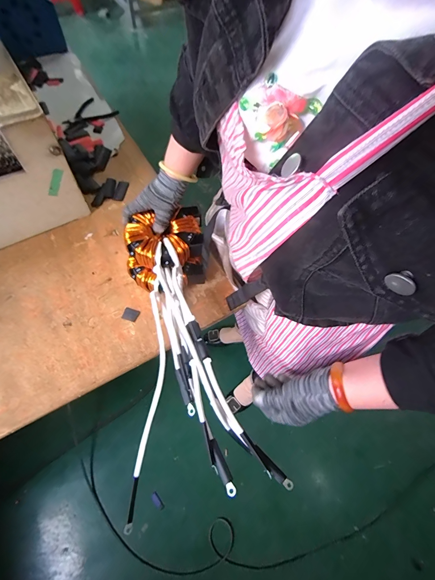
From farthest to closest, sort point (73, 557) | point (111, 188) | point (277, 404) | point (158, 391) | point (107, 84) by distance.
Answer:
point (107, 84) → point (73, 557) → point (111, 188) → point (158, 391) → point (277, 404)

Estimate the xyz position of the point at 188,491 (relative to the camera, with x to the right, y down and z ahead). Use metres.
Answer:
(-0.101, 0.710, 1.014)

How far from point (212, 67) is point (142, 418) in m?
1.179

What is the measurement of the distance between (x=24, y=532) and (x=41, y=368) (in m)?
0.882

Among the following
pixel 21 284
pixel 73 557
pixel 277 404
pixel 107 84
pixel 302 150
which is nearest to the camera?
pixel 302 150

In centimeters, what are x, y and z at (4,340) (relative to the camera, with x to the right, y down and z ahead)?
(-37.9, 9.1, 51.3)

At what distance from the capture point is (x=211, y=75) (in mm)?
219

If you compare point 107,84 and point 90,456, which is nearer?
point 90,456

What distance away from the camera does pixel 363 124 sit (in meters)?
0.164

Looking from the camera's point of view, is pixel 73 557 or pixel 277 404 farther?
pixel 73 557

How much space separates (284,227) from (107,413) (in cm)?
117.2

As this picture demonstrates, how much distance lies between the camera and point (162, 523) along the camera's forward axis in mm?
955

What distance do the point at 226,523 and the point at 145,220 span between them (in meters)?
1.046

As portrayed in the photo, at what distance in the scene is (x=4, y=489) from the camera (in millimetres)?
972

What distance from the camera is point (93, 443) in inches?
42.61

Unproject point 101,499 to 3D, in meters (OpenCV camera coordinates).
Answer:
(-0.411, 0.743, 1.022)

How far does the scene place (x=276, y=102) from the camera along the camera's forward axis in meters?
0.193

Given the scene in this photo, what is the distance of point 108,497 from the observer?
1024mm

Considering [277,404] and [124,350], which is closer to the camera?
[277,404]

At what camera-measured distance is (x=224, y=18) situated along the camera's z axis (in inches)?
7.34

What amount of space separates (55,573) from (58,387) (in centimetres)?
90.7

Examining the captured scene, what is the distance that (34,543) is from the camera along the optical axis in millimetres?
946

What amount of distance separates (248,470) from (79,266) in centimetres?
103.0
